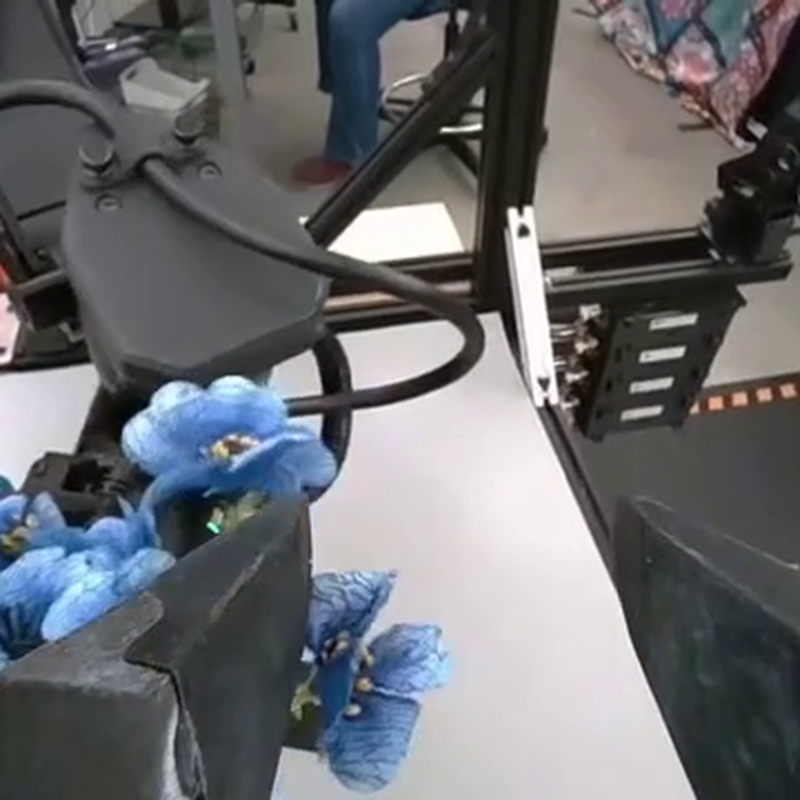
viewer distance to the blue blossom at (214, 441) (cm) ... 14.6
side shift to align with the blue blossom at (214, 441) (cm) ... 4.7 to the left
